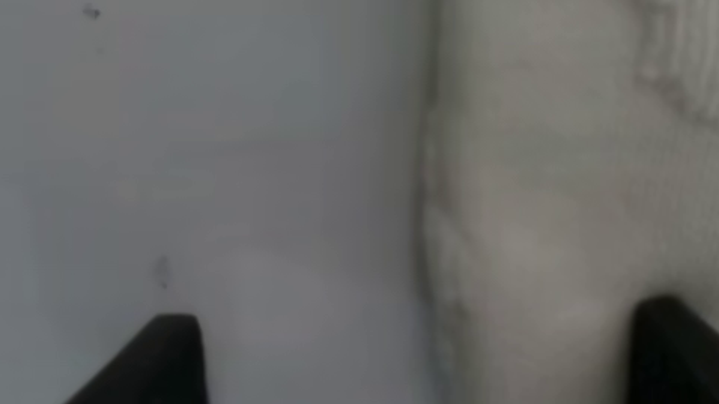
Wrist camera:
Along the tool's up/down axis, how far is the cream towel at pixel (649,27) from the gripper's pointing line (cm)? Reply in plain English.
Viewed through the wrist-mounted camera, the cream towel at pixel (649,27) is displaced vertically from the gripper's boresight by 4.3 cm up.

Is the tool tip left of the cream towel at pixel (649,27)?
Yes.

